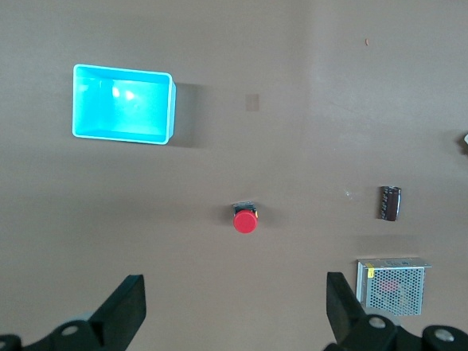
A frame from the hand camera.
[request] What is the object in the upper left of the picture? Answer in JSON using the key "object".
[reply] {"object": "plastic bin"}
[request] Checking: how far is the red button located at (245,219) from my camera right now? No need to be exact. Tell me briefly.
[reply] The red button located at (245,219) sits 498 millimetres from the camera.
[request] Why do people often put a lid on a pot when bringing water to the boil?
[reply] A lid traps heat and steam, so the water boils sooner.
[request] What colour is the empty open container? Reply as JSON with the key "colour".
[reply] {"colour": "light blue"}
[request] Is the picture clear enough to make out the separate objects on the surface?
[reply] Yes, the picture is clear enough to make out the separate objects.
